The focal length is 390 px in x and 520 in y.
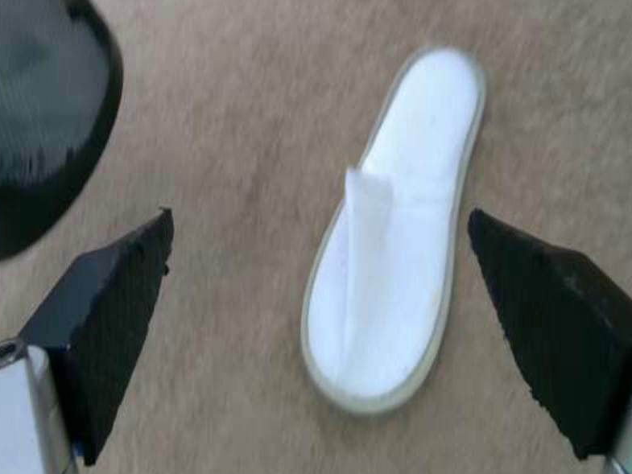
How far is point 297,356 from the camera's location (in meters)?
0.34

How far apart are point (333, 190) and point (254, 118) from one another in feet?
0.42

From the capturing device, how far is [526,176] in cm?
35.1

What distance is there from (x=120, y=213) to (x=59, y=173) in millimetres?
172

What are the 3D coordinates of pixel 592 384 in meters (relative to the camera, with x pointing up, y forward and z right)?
(-0.023, 0.084, 0.057)

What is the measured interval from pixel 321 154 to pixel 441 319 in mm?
178

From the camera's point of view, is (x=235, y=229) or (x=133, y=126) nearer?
(x=235, y=229)

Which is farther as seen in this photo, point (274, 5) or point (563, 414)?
point (274, 5)

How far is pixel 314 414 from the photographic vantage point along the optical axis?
12.72 inches

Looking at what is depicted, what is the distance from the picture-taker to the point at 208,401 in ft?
1.14

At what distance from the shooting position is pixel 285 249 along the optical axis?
1.238ft

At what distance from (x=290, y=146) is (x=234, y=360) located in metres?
0.18

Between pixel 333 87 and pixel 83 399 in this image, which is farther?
pixel 333 87

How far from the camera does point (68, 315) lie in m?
0.08

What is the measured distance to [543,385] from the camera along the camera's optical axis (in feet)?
0.32

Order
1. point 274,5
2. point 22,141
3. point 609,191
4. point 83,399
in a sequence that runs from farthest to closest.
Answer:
1. point 274,5
2. point 609,191
3. point 22,141
4. point 83,399

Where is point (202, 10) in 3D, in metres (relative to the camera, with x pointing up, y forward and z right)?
(0.246, 0.552, -0.164)

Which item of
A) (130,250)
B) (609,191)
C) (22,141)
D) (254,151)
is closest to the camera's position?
(130,250)

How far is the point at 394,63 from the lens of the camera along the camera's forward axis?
0.43 m

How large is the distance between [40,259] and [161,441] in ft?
0.83

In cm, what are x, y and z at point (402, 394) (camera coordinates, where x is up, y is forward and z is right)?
(-8.5, 28.5, 6.1)

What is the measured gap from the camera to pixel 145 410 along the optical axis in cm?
35.9

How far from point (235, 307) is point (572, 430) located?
1.014ft
